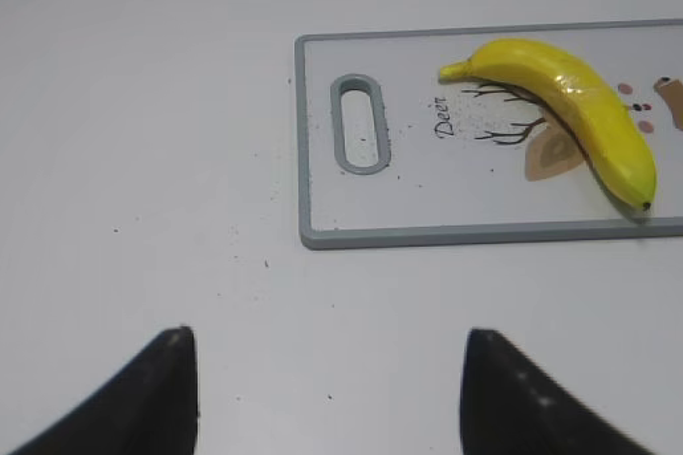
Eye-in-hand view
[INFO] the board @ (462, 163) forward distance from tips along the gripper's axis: 34.0 cm
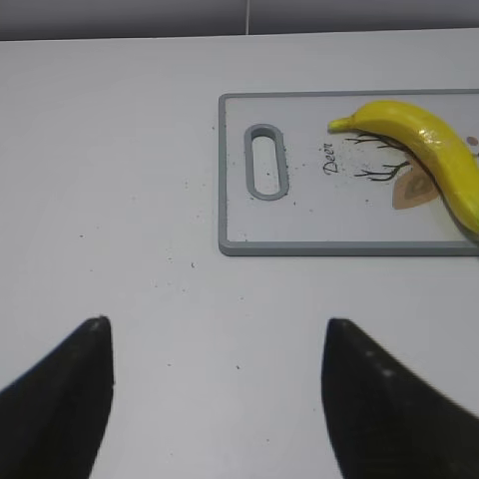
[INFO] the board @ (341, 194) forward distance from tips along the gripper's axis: 33.5 cm
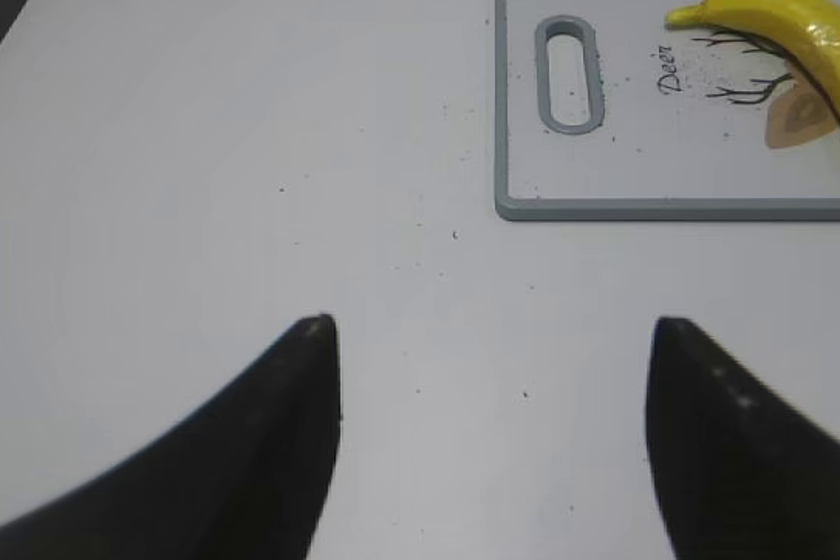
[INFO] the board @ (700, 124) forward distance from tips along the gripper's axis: 33.4 cm
